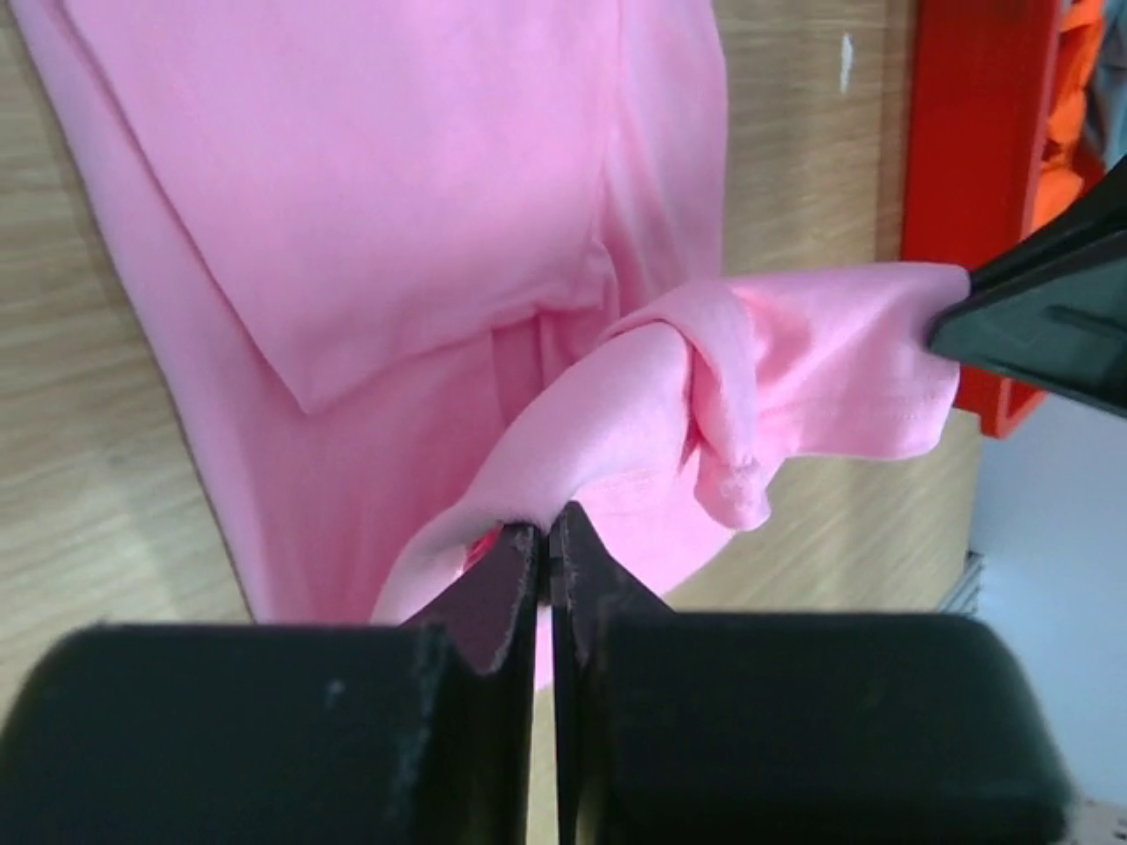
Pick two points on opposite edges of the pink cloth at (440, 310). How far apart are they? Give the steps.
Real size ≈ 23.7 cm
Endpoints: (138, 310), (935, 310)
Size in the image = 935 − 138 = 797 px
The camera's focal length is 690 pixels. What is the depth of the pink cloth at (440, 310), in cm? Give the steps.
Depth = focal length × real size / size in the image = 690 × 23.7 / 797 = 20.5 cm
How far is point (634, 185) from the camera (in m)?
0.260
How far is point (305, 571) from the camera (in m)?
0.222
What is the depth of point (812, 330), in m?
0.219
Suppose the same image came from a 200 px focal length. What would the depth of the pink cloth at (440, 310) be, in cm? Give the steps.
Depth = focal length × real size / size in the image = 200 × 23.7 / 797 = 5.9 cm
